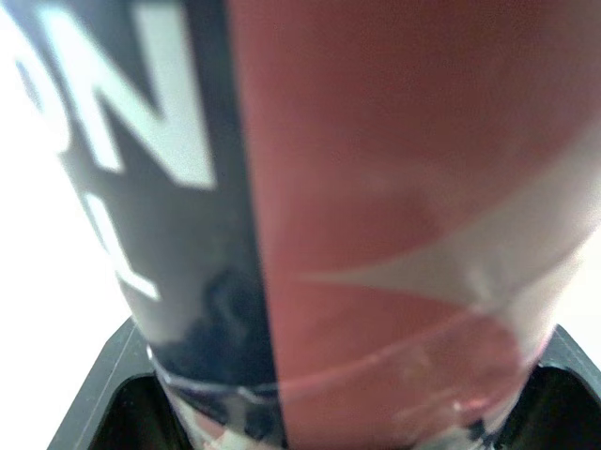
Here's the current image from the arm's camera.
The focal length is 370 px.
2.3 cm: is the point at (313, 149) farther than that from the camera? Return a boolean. True
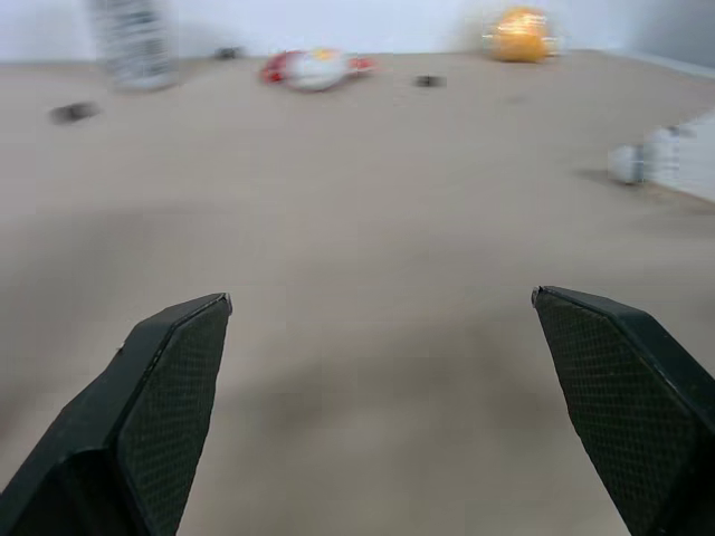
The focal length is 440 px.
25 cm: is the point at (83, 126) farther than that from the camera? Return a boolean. True
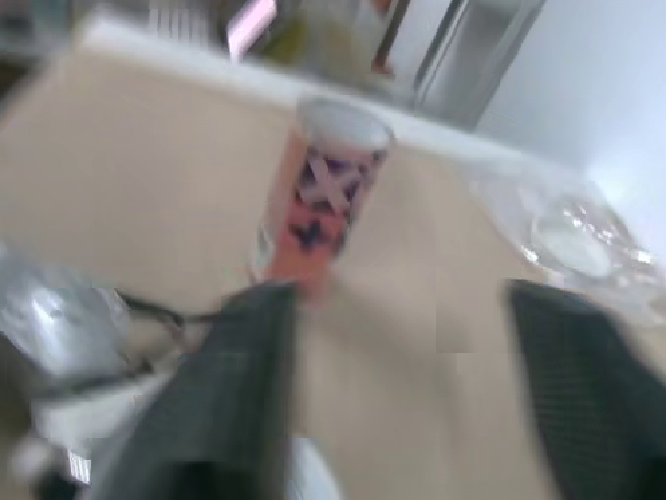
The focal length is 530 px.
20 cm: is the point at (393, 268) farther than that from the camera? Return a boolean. True
